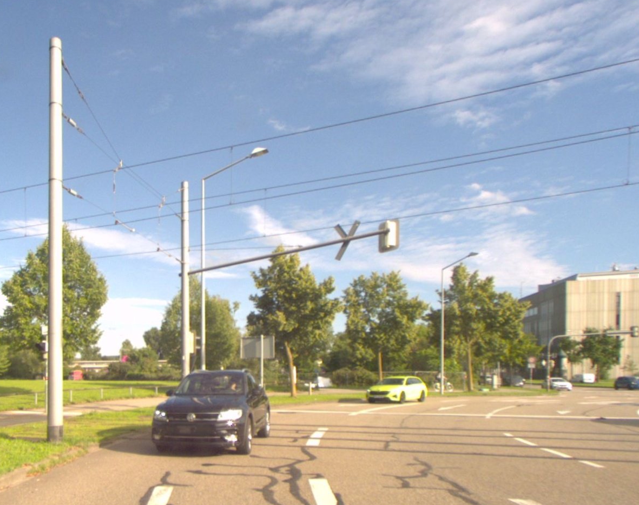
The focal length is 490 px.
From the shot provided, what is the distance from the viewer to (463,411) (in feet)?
73.2

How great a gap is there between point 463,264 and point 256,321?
21.6 meters

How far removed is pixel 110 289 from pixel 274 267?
32.2ft

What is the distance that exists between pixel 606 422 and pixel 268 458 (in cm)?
1275

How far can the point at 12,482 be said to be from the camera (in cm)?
575

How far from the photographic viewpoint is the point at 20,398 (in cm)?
2204

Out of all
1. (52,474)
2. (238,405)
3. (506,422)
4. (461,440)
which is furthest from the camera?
(506,422)

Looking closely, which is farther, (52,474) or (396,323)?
(396,323)

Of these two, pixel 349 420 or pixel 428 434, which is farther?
pixel 349 420

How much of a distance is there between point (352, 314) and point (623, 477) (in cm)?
2890

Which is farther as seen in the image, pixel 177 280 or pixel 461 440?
pixel 177 280

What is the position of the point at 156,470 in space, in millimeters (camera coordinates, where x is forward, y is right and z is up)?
(7542, -2645, -3588)

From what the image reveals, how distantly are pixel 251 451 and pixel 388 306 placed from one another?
3179 centimetres

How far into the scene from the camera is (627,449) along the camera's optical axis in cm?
1161

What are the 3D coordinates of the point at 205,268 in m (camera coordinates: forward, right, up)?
(20.11, -4.56, -0.48)

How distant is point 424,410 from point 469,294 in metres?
22.4

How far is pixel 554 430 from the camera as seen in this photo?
15.1m

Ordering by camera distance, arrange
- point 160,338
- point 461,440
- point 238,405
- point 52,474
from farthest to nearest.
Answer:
point 160,338 → point 461,440 → point 238,405 → point 52,474

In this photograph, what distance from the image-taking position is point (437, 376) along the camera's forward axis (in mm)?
48596

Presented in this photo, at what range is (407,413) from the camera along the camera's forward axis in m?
20.4

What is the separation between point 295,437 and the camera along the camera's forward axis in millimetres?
12431

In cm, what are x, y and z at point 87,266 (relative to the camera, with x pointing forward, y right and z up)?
(2516, -1232, -26)

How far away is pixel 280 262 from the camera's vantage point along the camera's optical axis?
99.1 feet
